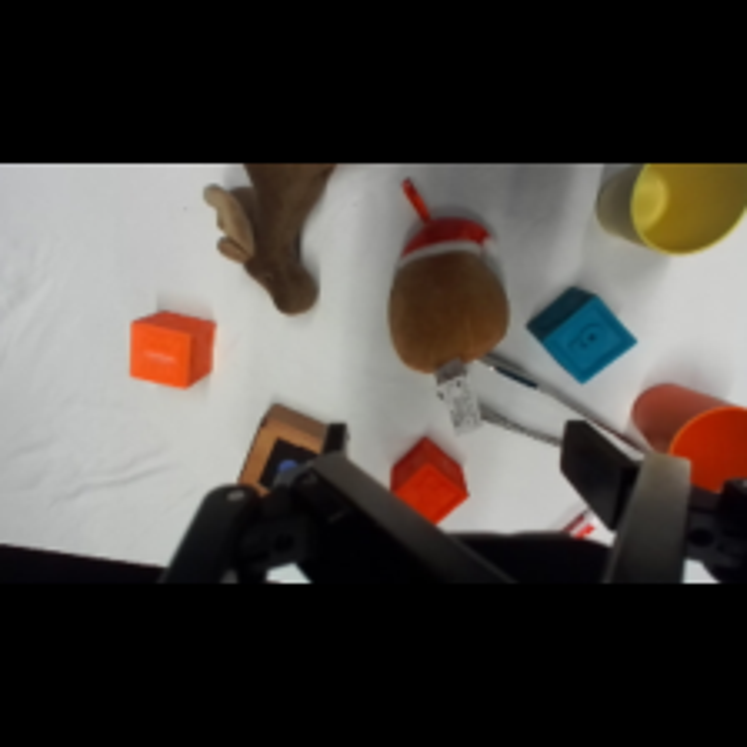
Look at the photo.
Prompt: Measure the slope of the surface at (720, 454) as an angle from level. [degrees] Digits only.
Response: 75

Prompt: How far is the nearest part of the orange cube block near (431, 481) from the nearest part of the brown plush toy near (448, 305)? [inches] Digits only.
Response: 4

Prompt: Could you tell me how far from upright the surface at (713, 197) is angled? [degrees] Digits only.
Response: 7

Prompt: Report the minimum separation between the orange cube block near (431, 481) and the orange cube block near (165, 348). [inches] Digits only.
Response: 8

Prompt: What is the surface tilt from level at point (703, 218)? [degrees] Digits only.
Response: 82

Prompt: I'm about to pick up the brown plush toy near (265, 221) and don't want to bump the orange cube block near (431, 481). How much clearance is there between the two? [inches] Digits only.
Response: 7

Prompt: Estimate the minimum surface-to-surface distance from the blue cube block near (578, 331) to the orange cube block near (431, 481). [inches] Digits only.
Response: 5

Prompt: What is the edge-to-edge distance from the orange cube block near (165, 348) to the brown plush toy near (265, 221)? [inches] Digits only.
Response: 3

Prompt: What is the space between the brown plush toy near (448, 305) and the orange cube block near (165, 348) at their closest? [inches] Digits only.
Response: 7

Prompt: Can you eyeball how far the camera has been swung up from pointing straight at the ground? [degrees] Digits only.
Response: 18

